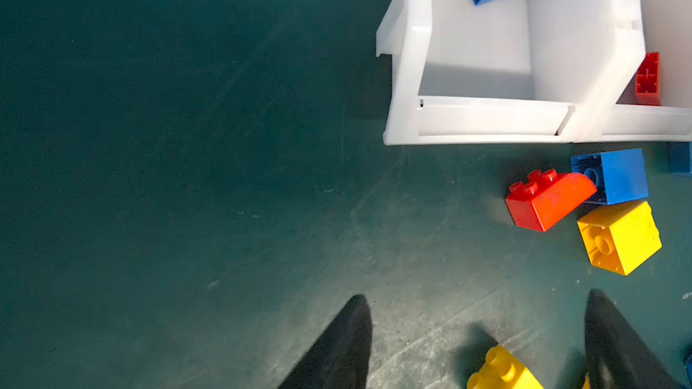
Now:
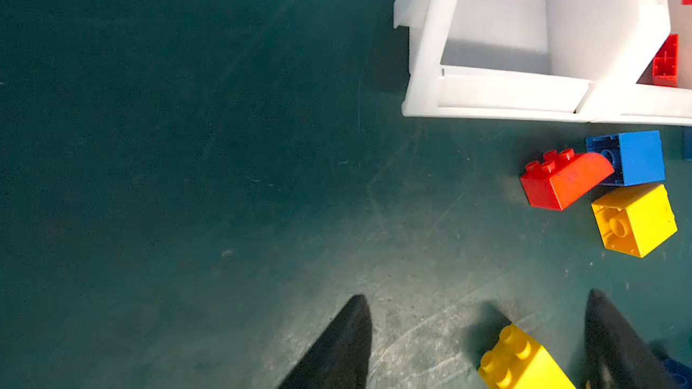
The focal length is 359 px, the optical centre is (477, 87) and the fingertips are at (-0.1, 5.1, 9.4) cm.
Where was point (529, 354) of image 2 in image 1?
[513, 376]
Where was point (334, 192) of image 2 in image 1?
[319, 220]
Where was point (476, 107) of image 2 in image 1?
[458, 133]
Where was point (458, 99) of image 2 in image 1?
[439, 127]
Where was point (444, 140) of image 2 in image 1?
[428, 165]
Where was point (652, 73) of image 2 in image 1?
[634, 91]
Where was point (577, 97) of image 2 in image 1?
[558, 120]
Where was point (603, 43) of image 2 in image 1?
[582, 67]
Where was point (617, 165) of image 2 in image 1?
[599, 184]
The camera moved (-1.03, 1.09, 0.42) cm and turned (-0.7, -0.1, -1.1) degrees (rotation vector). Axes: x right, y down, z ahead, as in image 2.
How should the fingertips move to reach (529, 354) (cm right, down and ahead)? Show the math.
In image 1: (513, 376)
Lens distortion: small
Without the rotation = (513, 376) rotated by (0.7, 0.1, 1.1) degrees = (508, 370)
Disparity in x = 508 - 529 = -21 px
Pixels from centre = 508 - 477 = 31 px
Depth = (focal length × move right - pixels from centre × move ahead) / disparity = (359 × (-1.03) - 31 × 0.42) / (-21) = (-369.77 - 13.02) / (-21) = -382.79 / (-21) = 18.2 cm
Right of the camera ≈ 2.6 cm
Down from the camera ≈ 12.6 cm
Offset = (right, down, depth) - fingertips = (2.6, 12.6, 18.2) - (-0.1, 5.1, 9.4) = (2.7, 7.5, 8.8) cm
Between the fingers? no
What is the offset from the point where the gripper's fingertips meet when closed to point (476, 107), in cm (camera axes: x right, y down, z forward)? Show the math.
In image 1: (458, 133)
Lens distortion: small
Without the rotation = (458, 133) rotated by (0.7, 0.1, 1.1) degrees = (458, 128)
Disparity in y = 128 - 107 = 21 px
Pixels from centre = 128 - 87 = 41 px
Depth = (focal length × move down - pixels from centre × move ahead) / disparity = (359 × 1.09 - 41 × 0.42) / 21 = (391.31 - 17.22) / 21 = 374.09 / 21 = 17.8 cm
Right of the camera = (x - centre x) × depth / focal length = (476 - 477) × 17.8 / 359 = 0.0 cm
Down from the camera = (y - centre y) × depth / focal length = (107 - 87) × 17.8 / 359 = 1.0 cm
Offset = (right, down, depth) - fingertips = (0.0, 1.0, 17.8) - (-0.1, 5.1, 9.4) = (0.1, -4.1, 8.4) cm
Between the fingers? no
